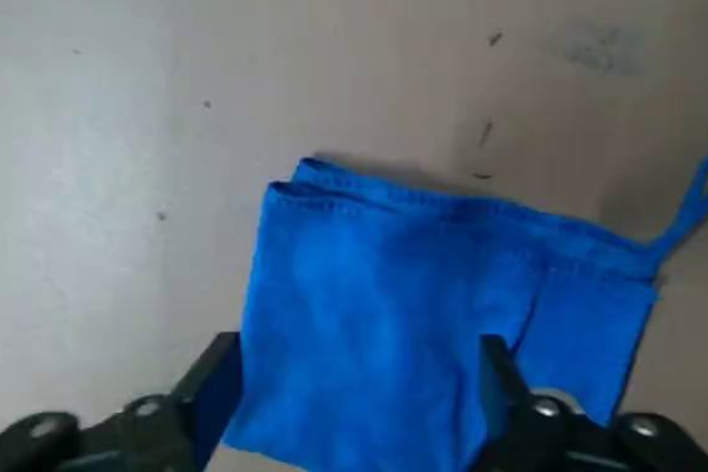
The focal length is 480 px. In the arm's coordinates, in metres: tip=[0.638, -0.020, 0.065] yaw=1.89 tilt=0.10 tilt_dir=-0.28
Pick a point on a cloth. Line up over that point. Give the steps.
Cloth: pixel (381, 279)
Where the gripper would land: (375, 286)
Error right in the image ~ 0.002 m
Error up in the image ~ 0.003 m
Image right, in the arm's axes = (cos(yaw), sin(yaw)) = (cos(1.89), sin(1.89)) = (-0.314, 0.949)
Image up, in the arm's axes = (-sin(yaw), cos(yaw)) = (-0.949, -0.314)
Move = error right * image right + error up * image up = 0.002 * (-0.314, 0.949) + 0.003 * (-0.949, -0.314) = (-0.003, 0.001) m
New position = tip + move = (0.638, -0.020) + (-0.003, 0.001) = (0.635, -0.019) m
Distance to move = sqrt((-0.003)**2 + 0.001**2) = 0.003 m
Already lined up (within 0.02 m)? 0.003 < 0.02, so yes
